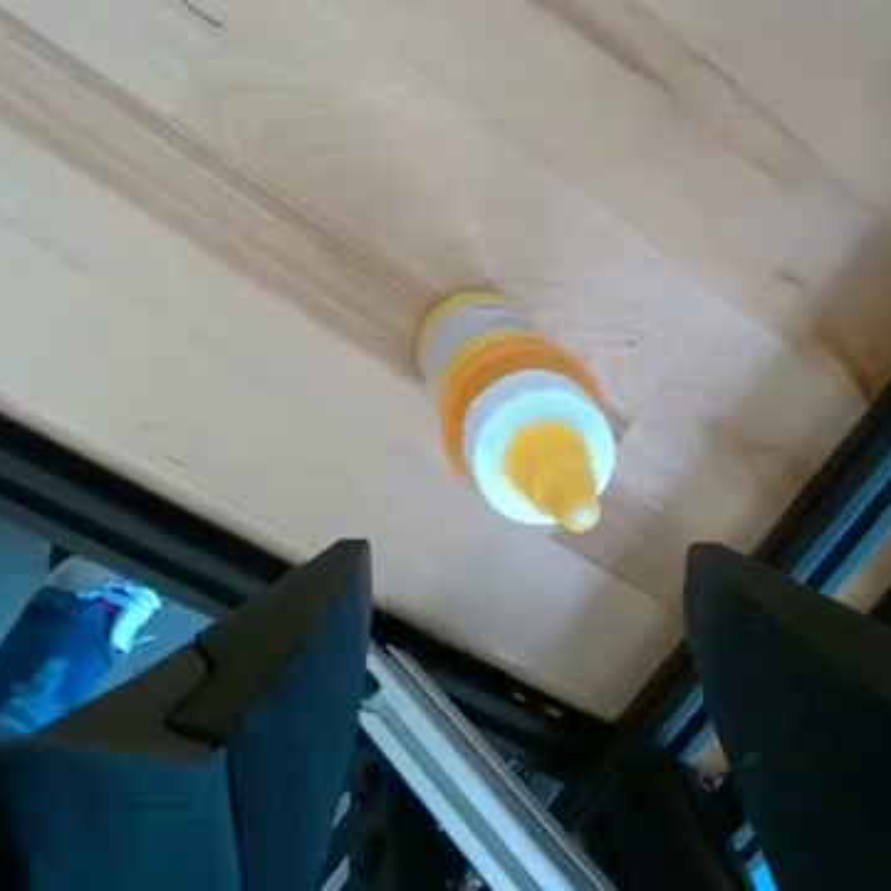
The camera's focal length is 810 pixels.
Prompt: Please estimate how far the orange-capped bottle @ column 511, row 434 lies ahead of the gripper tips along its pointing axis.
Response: 4.4 cm

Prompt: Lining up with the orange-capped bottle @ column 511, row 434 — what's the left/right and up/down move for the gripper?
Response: 0.1 cm left, 0.4 cm up

